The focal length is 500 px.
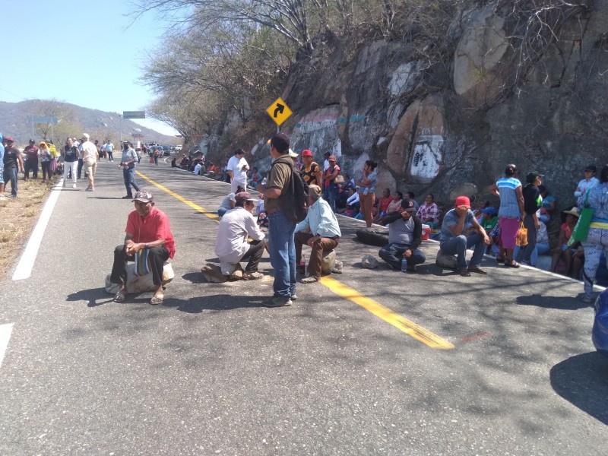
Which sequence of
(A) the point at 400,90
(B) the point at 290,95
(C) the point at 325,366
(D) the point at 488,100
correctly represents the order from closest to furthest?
(C) the point at 325,366
(D) the point at 488,100
(A) the point at 400,90
(B) the point at 290,95

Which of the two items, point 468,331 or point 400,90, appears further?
point 400,90

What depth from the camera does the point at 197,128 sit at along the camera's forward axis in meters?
52.4

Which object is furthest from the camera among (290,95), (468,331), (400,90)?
(290,95)

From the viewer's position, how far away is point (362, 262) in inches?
305

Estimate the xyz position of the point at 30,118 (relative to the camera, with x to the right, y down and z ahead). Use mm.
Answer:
(-29760, -11962, 54750)

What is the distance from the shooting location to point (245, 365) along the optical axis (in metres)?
4.20

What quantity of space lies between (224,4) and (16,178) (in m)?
12.9

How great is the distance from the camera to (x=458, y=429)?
3.37 metres

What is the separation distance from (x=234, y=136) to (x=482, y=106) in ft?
77.4

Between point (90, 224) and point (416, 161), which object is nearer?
point (90, 224)

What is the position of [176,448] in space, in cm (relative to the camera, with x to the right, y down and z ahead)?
(-79, 136, 312)

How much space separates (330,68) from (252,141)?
30.0 ft

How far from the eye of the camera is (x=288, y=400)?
368 centimetres

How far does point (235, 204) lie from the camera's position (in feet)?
22.2

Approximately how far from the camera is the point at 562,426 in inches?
137

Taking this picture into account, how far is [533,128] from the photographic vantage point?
12266 millimetres

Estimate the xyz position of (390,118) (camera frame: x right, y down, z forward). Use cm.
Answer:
(285, -363, 1662)

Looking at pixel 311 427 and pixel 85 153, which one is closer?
pixel 311 427

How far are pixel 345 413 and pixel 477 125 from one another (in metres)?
11.8

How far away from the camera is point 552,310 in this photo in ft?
19.6

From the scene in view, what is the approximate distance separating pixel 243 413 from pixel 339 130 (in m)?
17.2

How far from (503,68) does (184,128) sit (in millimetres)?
56966
